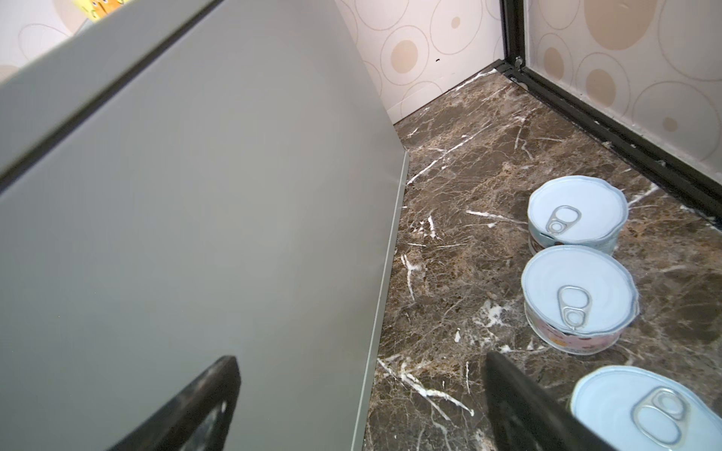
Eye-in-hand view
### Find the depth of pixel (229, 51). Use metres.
0.187

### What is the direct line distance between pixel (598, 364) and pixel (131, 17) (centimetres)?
41.3

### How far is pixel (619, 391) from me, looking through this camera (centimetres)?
17.1

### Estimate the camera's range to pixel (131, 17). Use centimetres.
13.8

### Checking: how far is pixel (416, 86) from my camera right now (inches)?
22.9

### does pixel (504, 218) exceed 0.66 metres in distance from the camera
No

